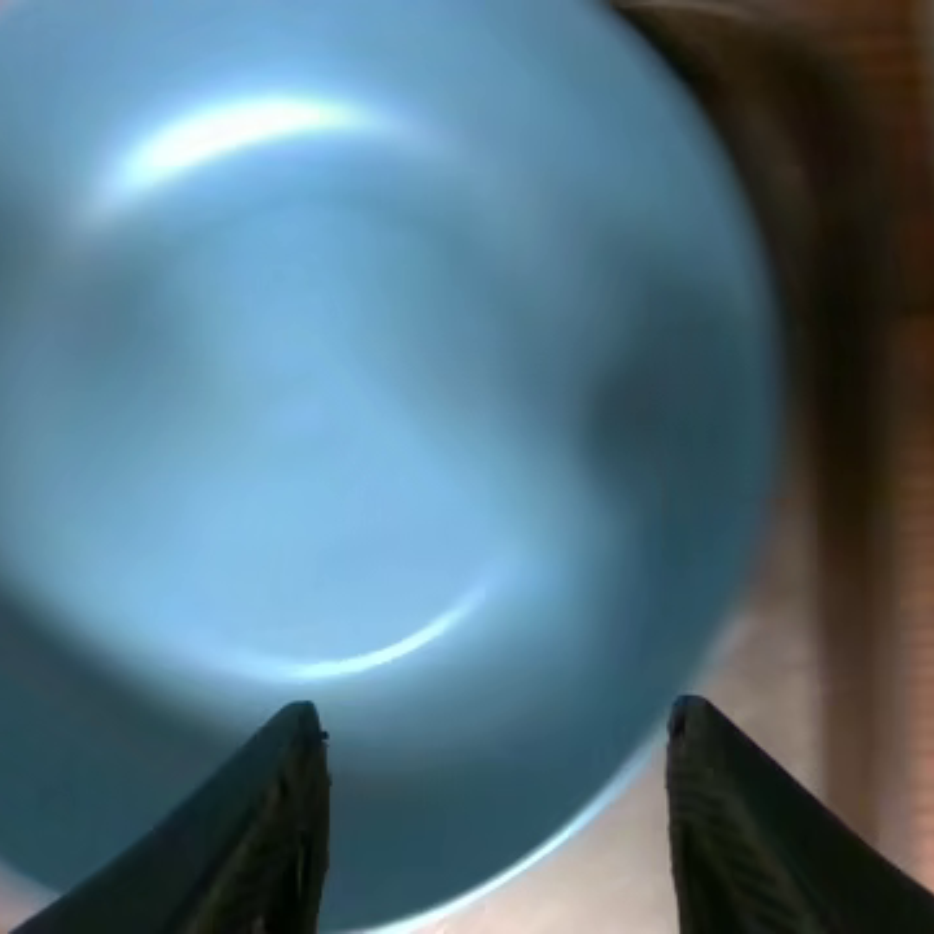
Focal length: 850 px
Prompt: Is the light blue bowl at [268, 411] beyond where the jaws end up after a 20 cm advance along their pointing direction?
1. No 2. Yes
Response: 1. No

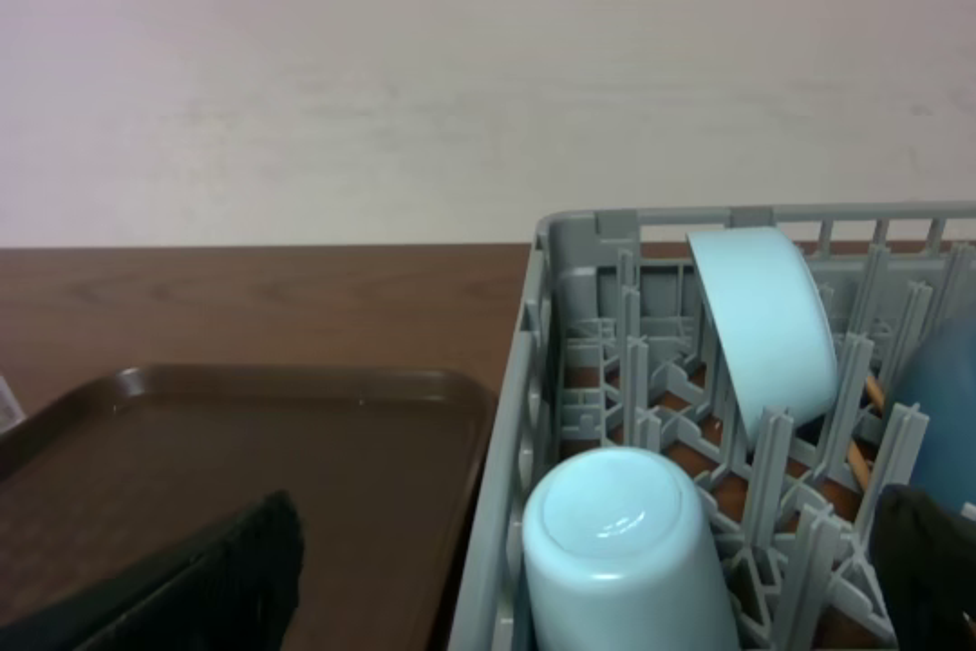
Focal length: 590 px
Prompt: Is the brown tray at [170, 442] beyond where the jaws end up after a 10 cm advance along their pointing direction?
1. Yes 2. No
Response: 1. Yes

